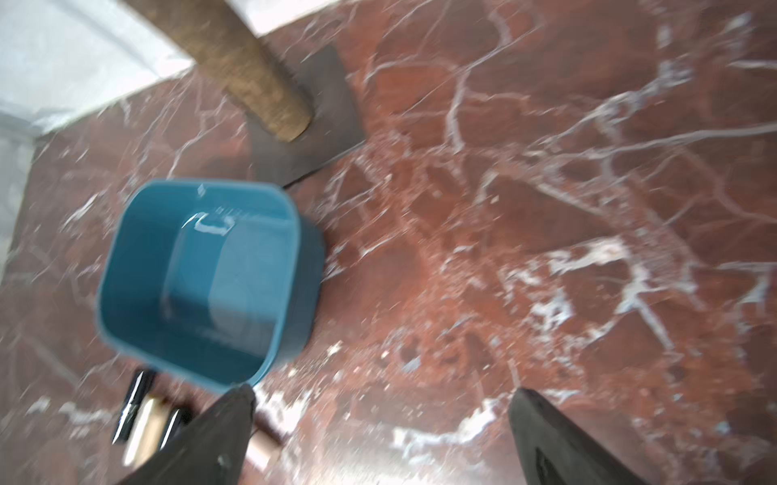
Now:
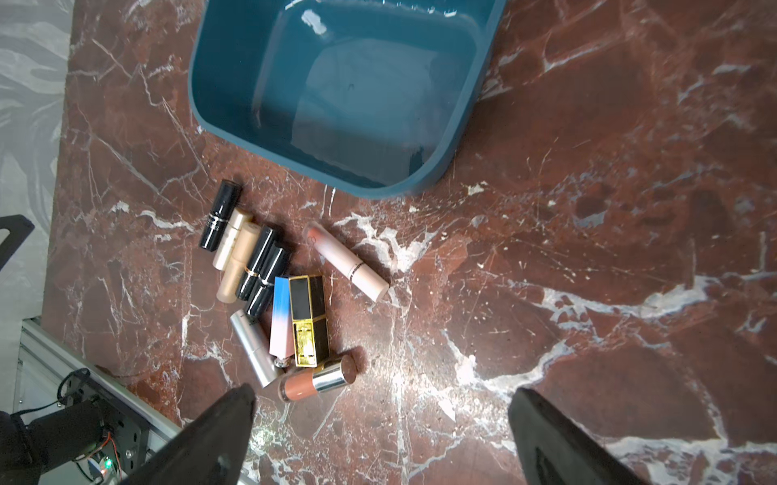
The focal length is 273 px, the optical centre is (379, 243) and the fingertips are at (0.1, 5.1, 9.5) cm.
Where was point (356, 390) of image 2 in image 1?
out of view
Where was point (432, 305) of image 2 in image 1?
[317, 460]
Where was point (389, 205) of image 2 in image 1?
[275, 371]
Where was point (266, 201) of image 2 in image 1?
[177, 379]
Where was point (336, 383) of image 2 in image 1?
out of view
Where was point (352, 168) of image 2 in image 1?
[243, 345]
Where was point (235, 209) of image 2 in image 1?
[147, 393]
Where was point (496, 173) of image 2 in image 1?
[346, 334]
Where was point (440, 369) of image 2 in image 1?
out of view
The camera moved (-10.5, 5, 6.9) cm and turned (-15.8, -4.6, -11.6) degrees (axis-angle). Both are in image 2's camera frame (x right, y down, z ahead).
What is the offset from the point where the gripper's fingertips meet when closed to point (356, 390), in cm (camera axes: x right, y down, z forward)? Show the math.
Match in image 1: out of view, so can't triangulate
Estimated depth ~ 24.6 cm
Right of the camera ~ -2.1 cm
Down from the camera ~ 12.4 cm
Offset = (right, down, depth) - fingertips = (-2.1, 12.4, 24.6) - (0.1, 5.1, 9.5) = (-2.2, 7.3, 15.1) cm
Between the fingers? no
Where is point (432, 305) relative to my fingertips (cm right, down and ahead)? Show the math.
Match in image 1: (317, 460)
Lens distortion: small
Without the rotation = (317, 460) rotated by (15.8, 4.6, 11.6) degrees = (318, 344)
Parallax in x = 318 - 432 = -114 px
Pixels from centre = 318 - 379 = -61 px
Depth = (focal length * move right - pixels from centre * move ahead) / parallax = (273 * (-10.5) - (-61) * 6.9) / (-114) = (-2866.5 - (-420.9)) / (-114) = -2445.6 / (-114) = 21.5 cm
Right of the camera ~ 4.2 cm
Down from the camera ~ 4.6 cm
Offset = (right, down, depth) - fingertips = (4.2, 4.6, 21.5) - (0.1, 5.1, 9.5) = (4.1, -0.5, 12.0) cm
Between the fingers? no
